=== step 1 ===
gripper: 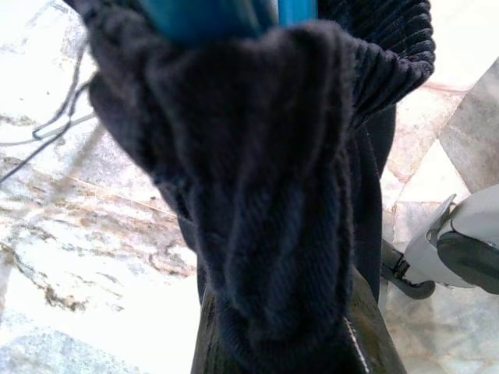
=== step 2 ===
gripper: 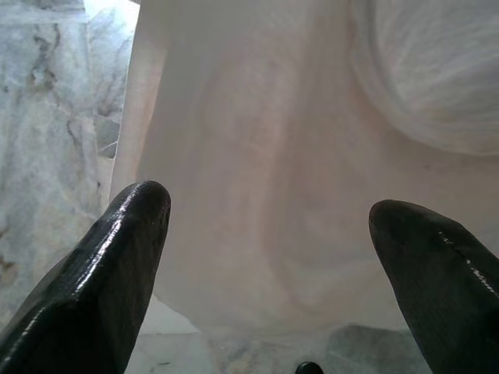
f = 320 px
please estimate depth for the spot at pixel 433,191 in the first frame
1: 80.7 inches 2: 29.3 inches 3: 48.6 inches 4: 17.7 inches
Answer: 2
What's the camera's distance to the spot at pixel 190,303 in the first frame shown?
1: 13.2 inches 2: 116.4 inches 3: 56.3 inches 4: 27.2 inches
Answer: 4
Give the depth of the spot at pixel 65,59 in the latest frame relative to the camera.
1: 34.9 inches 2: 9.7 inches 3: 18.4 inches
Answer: 1
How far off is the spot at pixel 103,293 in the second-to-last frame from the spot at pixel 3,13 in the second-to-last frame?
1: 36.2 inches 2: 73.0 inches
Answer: 1
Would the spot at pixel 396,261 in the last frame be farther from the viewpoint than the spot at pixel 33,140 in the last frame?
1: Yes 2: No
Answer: 2
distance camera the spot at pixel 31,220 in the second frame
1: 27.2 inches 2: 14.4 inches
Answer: 1
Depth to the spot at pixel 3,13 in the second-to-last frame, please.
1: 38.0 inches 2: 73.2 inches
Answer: 1
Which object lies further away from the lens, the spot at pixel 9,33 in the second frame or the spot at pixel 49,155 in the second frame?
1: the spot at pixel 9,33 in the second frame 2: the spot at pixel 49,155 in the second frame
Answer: 1
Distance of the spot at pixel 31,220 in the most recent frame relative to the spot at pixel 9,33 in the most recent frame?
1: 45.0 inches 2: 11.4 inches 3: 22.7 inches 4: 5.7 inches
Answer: 3
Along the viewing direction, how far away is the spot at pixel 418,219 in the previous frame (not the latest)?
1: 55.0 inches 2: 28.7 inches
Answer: 2
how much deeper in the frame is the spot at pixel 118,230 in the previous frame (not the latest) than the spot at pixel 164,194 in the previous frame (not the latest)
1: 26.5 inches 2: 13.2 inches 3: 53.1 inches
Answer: 1
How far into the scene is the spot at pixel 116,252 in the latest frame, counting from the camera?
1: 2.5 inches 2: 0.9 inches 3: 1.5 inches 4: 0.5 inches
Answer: 1
